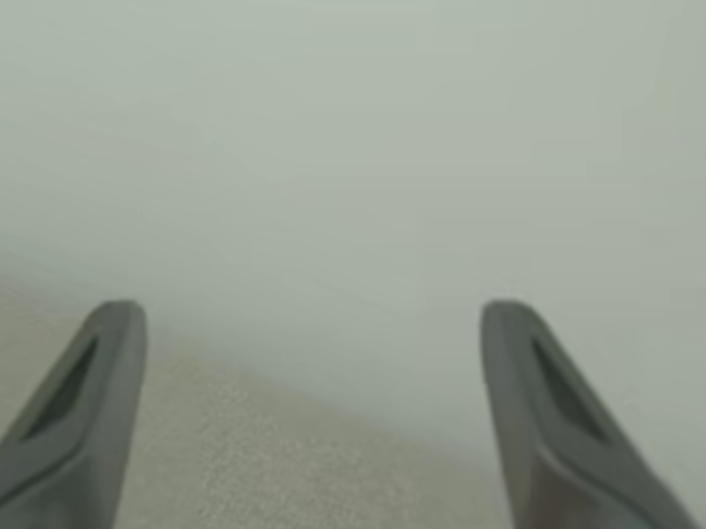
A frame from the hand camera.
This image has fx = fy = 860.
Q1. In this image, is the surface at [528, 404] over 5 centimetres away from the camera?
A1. Yes.

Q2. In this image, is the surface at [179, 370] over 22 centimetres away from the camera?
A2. Yes.

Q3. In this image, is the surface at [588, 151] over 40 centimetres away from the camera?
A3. Yes.

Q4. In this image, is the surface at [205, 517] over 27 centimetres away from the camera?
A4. Yes.

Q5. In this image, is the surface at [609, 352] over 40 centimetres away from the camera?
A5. Yes.

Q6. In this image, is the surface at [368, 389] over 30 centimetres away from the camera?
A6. Yes.

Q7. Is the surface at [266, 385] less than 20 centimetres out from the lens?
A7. No.

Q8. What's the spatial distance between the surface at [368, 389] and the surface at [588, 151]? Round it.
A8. ~26 centimetres.

